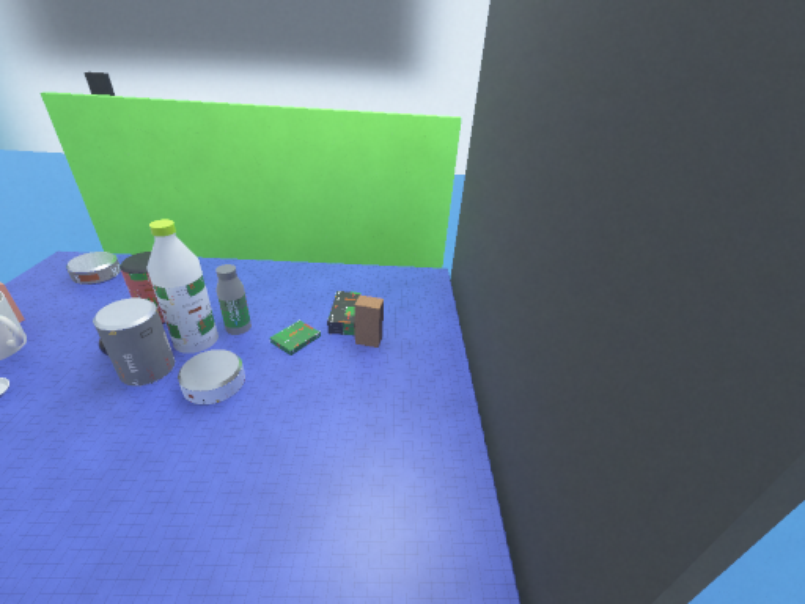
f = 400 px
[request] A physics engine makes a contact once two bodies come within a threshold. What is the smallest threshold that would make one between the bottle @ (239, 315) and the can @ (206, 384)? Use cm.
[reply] 7 cm.
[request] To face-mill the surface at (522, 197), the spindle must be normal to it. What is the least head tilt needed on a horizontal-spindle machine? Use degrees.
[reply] 0 deg.
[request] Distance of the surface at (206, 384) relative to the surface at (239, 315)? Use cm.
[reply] 16 cm.
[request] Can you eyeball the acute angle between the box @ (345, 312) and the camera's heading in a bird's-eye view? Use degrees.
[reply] 0 deg.
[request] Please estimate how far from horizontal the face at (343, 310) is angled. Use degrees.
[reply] 0 deg.
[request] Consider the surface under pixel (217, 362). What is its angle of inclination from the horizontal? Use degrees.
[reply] 0 deg.
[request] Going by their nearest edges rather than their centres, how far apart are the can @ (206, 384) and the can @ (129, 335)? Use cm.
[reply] 3 cm.
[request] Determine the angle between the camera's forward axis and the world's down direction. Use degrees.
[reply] 56 deg.
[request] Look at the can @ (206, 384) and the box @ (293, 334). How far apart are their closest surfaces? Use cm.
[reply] 7 cm.
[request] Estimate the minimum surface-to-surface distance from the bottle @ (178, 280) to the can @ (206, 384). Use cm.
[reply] 5 cm.
